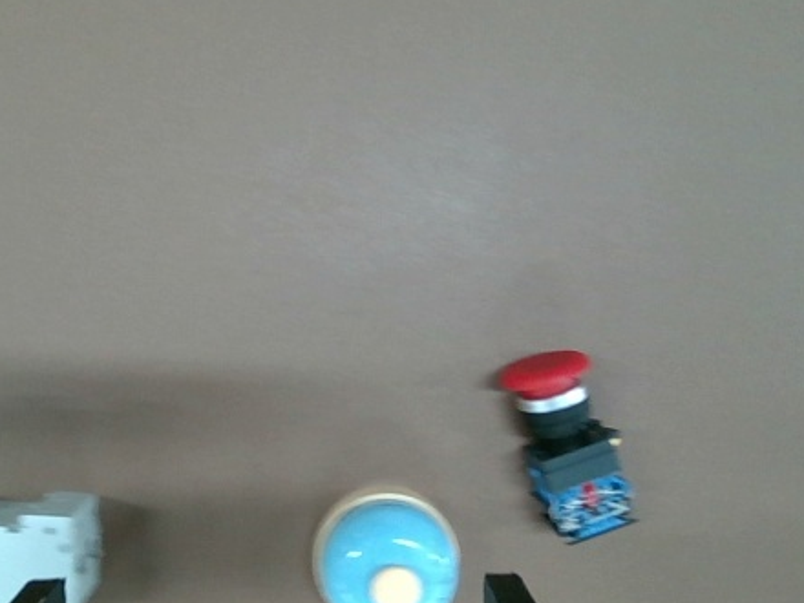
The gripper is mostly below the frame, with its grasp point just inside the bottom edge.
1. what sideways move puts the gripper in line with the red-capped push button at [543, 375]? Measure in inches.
right by 4.1 in
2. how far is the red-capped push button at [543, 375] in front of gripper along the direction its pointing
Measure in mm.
134 mm
